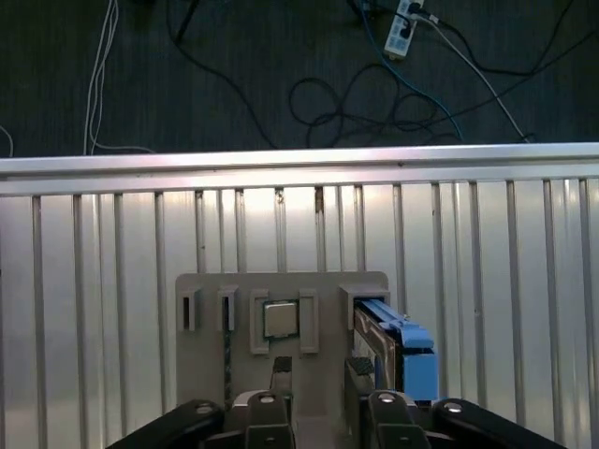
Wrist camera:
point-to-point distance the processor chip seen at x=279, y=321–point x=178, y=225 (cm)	13.7
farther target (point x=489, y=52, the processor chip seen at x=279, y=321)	point x=489, y=52
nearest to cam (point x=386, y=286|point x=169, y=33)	point x=386, y=286
